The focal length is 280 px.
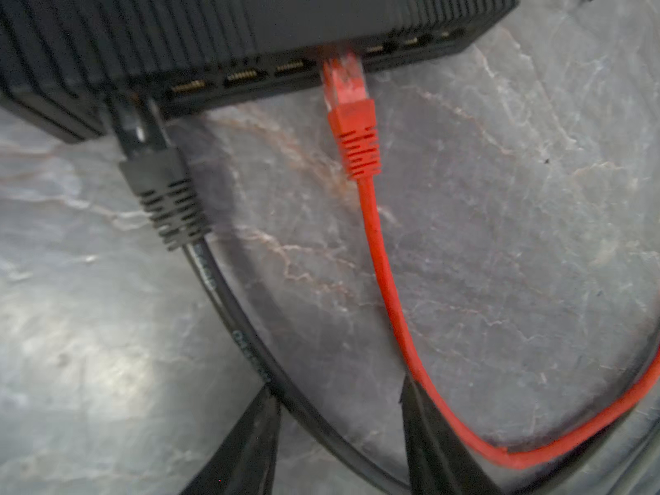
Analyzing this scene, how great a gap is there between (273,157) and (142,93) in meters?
0.038

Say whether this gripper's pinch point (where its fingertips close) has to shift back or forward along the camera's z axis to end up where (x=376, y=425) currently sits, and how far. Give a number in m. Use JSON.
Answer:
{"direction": "forward", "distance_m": 0.018}

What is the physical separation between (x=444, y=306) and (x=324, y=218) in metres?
0.066

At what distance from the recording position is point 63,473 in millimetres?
83

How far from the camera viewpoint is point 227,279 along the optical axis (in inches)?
3.62

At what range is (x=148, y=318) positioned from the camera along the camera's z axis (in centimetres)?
8.6

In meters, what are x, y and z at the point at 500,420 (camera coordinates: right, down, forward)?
(0.085, 0.080, 0.137)

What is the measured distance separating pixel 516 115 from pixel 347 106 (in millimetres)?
95

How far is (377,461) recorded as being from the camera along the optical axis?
0.116m

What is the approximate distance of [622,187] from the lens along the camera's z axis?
0.156m

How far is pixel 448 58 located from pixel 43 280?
15.3 centimetres

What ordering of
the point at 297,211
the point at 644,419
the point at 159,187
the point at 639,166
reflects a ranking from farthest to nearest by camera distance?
the point at 644,419 > the point at 639,166 > the point at 297,211 > the point at 159,187

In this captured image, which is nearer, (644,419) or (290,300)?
(290,300)

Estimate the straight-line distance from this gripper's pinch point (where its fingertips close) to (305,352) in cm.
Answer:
1.8

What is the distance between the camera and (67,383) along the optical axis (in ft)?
0.267

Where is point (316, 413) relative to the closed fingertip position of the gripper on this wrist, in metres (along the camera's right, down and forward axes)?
(-0.007, 0.007, 0.004)

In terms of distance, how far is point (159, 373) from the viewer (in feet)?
0.289

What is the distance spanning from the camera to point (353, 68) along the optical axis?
8.0 cm

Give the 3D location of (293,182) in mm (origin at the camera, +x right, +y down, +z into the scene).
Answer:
(-12, -21, 96)

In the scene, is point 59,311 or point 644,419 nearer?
point 59,311

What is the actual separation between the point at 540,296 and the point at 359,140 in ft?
0.411

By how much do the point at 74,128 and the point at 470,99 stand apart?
0.446 ft

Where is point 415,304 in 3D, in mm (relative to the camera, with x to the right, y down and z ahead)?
(36, 22, 116)

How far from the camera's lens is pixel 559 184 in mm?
138

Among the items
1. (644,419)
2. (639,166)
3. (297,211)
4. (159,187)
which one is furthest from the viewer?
(644,419)

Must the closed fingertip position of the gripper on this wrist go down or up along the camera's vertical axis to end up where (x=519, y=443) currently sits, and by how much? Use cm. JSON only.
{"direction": "down", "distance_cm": 4.7}

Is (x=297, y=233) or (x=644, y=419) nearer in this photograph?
(x=297, y=233)
